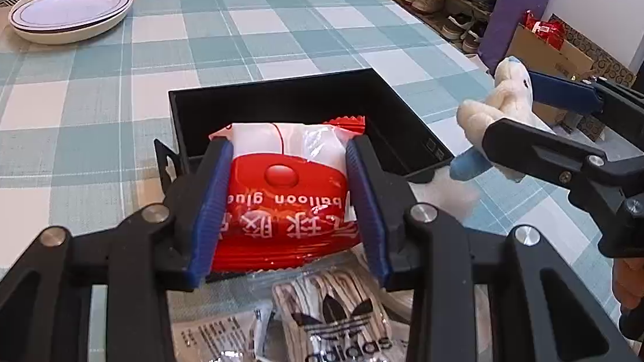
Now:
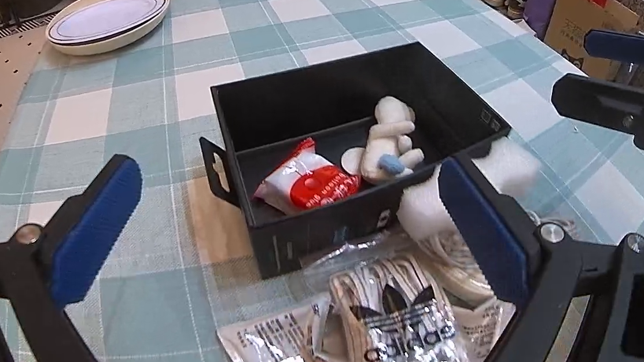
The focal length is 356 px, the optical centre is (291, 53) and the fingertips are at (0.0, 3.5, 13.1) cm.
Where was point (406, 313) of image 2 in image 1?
[345, 323]
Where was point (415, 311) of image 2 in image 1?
[354, 321]
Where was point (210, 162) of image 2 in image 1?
[163, 165]
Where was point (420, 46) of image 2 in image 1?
[373, 72]
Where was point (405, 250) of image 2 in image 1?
[346, 264]
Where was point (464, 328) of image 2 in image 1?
[402, 342]
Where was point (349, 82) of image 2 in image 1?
[301, 100]
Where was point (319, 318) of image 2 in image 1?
[261, 323]
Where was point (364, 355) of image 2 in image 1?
[305, 360]
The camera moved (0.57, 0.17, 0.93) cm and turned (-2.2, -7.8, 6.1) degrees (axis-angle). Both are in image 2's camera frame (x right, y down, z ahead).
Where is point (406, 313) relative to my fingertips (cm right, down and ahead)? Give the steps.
In image 1: (345, 323)
Lens distortion: too large to triangulate
Depth: about 13.5 cm
Right of the camera: about 5.7 cm
Down from the camera: about 12.9 cm
Offset = (right, down, depth) - fingertips = (5.7, 12.9, 13.5) - (0.0, 3.5, 13.1) = (5.7, 9.4, 0.4) cm
Is that point where the fingertips would close? no
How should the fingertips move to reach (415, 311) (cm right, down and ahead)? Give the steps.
In image 1: (354, 321)
Lens distortion: too large to triangulate
Depth: about 13.5 cm
Right of the camera: about 6.2 cm
Down from the camera: about 12.8 cm
Offset = (right, down, depth) - fingertips = (6.2, 12.8, 13.5) - (0.0, 3.5, 13.1) = (6.2, 9.3, 0.4) cm
Is that point where the fingertips would close? no
